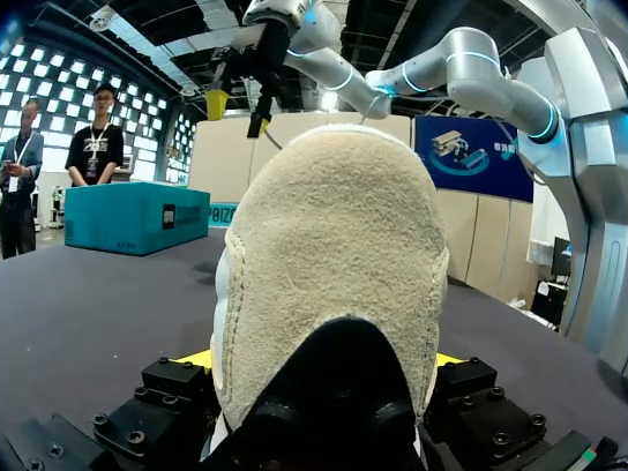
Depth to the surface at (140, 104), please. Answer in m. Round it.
about 4.80 m
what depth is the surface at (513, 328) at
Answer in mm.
about 208 mm
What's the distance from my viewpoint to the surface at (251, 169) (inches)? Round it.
about 97 in
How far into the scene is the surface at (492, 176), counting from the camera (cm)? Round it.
about 148 cm
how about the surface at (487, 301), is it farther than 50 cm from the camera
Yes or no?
no
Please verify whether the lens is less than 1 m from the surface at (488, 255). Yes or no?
no
